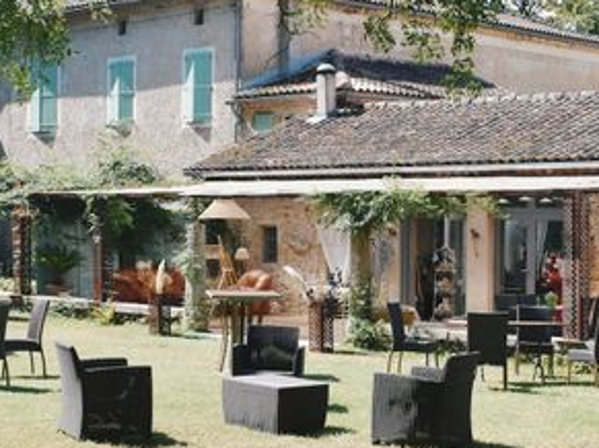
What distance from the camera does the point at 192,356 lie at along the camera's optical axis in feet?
55.1

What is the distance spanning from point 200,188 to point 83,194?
3.27 m

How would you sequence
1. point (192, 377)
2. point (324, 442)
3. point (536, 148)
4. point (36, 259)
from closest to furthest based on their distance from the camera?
point (324, 442), point (192, 377), point (536, 148), point (36, 259)

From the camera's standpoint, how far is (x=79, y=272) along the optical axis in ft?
85.4

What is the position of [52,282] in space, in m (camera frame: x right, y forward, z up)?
(-4.81, 25.06, -1.14)

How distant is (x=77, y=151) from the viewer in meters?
28.4

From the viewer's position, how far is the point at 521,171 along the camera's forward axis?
61.9 feet

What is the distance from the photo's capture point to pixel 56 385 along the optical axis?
528 inches

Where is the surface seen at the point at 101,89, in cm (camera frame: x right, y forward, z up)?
(-427, 2787, 291)

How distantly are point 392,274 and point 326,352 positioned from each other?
17.3 ft

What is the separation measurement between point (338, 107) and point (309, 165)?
113 inches

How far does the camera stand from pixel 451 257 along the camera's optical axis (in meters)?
22.6

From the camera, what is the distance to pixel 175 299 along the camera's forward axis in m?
23.2

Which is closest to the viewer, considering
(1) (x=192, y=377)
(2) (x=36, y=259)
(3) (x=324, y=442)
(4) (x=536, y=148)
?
(3) (x=324, y=442)

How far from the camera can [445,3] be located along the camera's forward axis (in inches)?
416

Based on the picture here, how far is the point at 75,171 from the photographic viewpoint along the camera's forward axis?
82.6ft

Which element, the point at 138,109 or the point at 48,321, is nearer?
the point at 48,321

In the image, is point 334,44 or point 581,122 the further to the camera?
point 334,44

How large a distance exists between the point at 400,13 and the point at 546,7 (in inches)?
1199

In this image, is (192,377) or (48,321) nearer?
(192,377)

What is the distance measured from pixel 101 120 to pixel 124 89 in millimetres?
1042

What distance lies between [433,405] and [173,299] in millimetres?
13743

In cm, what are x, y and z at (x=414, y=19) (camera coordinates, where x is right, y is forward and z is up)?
(99, 1115, 176)
